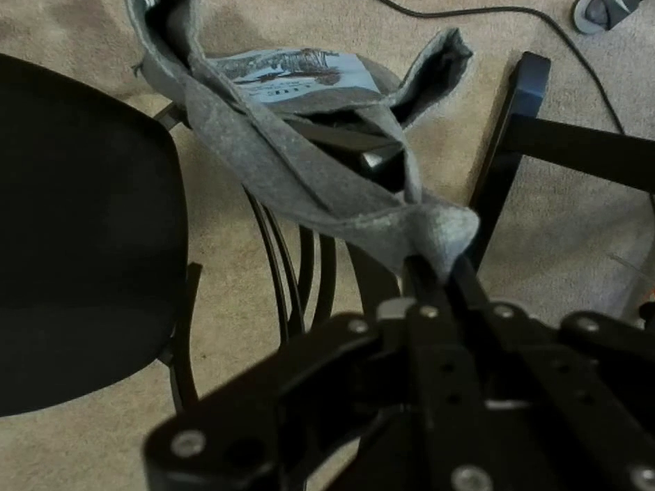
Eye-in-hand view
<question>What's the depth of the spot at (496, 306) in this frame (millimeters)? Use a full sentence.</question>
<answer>The distance between the lens and the spot at (496, 306) is 129 mm.</answer>
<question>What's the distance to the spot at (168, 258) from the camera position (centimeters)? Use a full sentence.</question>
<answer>In camera coordinates, the spot at (168, 258) has a depth of 66.9 cm.</answer>
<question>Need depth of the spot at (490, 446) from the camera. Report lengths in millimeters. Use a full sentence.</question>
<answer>Relative to the camera, the spot at (490, 446) sits at a depth of 74 mm.</answer>
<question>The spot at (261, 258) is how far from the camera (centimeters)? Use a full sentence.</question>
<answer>The z-distance from the camera to the spot at (261, 258) is 121.9 cm.</answer>
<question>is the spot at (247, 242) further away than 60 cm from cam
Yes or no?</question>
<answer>Yes</answer>
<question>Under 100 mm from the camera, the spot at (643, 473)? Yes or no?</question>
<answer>Yes</answer>
